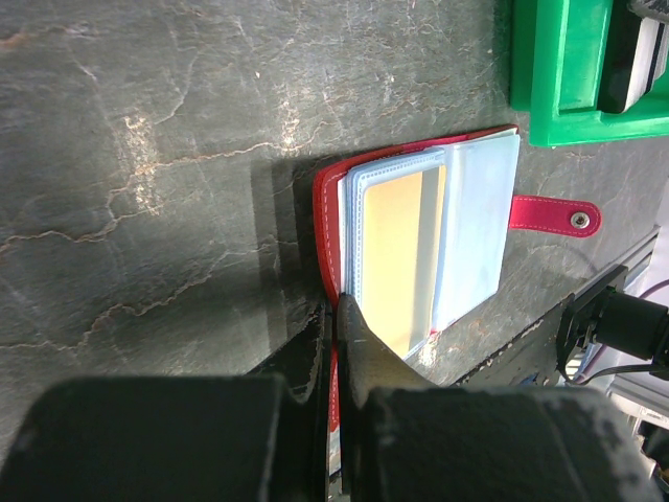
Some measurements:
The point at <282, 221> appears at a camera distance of 137 millimetres.
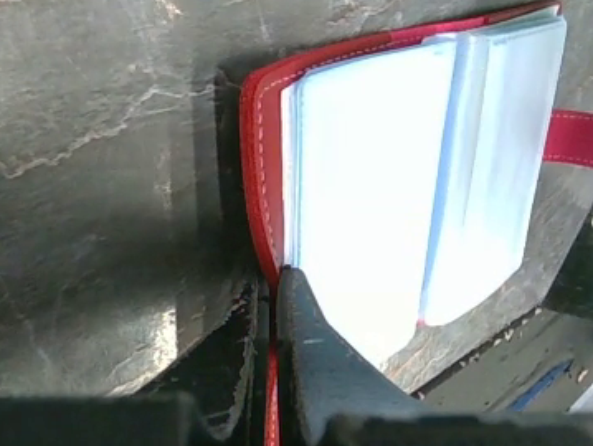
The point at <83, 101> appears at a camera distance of 109 millimetres.
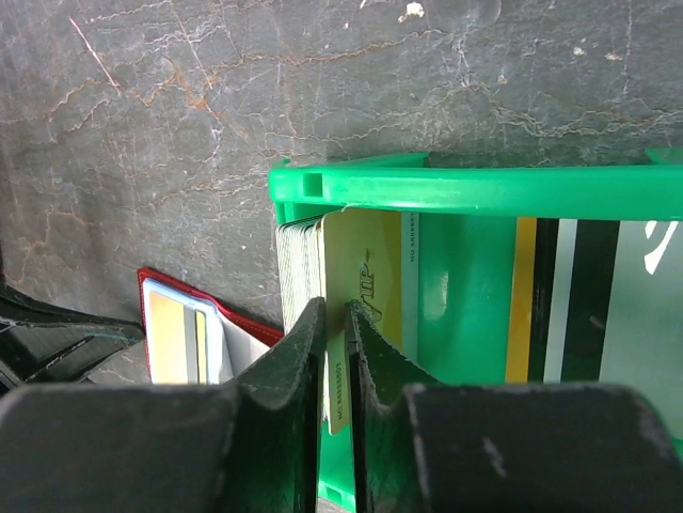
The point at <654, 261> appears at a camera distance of 140 millimetres.
